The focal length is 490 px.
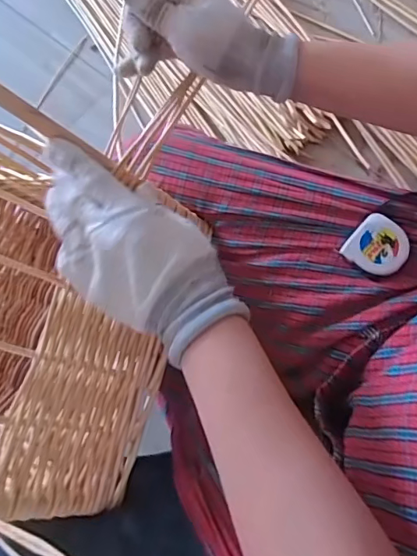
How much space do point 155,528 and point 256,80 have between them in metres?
0.381

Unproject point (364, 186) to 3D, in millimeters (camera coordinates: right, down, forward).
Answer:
(154, -95, 469)

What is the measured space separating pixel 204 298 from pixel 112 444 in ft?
0.659

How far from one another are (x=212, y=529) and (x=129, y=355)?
0.151 metres

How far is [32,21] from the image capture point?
0.992 metres

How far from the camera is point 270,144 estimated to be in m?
0.853

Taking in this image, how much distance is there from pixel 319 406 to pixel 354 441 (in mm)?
39

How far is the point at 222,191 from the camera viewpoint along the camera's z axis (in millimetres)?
488

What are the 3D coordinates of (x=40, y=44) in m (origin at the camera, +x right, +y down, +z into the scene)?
(-0.362, -0.511, 0.974)

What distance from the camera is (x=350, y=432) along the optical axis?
1.373ft

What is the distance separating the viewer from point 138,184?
0.422m

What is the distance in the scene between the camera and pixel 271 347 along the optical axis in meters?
0.509

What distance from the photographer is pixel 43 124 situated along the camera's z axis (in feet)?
1.173

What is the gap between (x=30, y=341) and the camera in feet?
2.028

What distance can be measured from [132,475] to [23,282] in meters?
0.295

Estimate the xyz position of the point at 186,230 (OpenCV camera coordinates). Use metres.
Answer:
(-0.016, -0.041, 0.366)

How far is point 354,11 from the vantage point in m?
0.942
